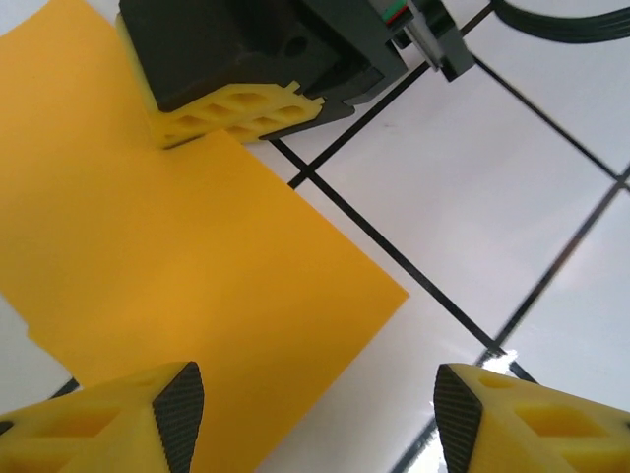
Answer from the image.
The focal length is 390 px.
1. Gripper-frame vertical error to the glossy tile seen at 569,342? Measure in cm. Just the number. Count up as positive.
-3.2
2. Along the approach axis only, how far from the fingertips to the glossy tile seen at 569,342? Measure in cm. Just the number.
5.0
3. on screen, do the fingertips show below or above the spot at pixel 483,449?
above
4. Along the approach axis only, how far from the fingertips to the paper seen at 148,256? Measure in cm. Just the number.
5.4
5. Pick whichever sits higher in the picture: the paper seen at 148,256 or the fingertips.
the paper seen at 148,256
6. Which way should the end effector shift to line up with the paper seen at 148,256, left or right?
left
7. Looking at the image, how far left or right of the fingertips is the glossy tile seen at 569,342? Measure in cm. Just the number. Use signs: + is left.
-10.0
